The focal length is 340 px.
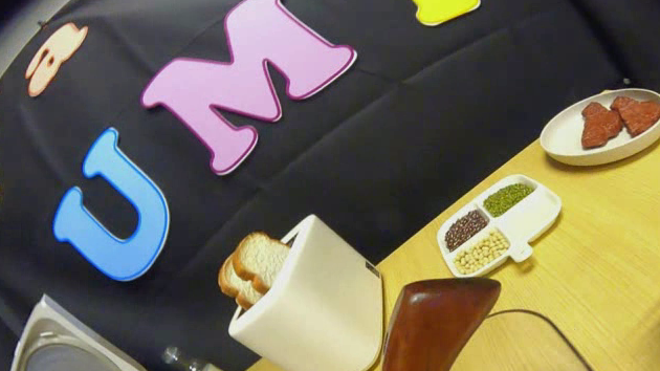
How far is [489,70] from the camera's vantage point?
595 mm

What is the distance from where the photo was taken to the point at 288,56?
602 millimetres

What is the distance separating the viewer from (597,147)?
1.087 feet

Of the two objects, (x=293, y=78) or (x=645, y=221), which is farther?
(x=293, y=78)

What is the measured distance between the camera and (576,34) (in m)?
0.571

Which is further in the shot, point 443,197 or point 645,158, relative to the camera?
point 443,197

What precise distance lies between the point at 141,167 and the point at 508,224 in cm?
68.6

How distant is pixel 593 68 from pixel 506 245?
0.644 m

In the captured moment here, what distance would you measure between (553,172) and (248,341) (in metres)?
0.458

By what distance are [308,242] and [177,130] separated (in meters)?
0.427

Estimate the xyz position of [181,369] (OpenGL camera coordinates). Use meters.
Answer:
(-0.309, -0.361, -0.509)

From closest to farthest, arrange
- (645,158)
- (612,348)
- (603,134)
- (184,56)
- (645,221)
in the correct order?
(612,348) < (645,221) < (645,158) < (603,134) < (184,56)

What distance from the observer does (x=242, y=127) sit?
628 mm

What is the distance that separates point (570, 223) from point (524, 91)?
44.5cm

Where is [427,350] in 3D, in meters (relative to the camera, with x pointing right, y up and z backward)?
(0.026, -0.052, -0.080)

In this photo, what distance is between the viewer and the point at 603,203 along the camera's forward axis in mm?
262

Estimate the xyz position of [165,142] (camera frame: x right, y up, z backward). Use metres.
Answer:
(-0.343, 0.120, -0.634)

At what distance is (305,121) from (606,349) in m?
0.591

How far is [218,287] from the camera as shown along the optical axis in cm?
69.7

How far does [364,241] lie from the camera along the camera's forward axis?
0.654m

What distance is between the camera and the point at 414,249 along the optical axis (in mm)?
501

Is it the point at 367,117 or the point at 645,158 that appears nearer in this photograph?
the point at 645,158

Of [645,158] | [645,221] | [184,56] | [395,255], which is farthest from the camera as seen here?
[184,56]
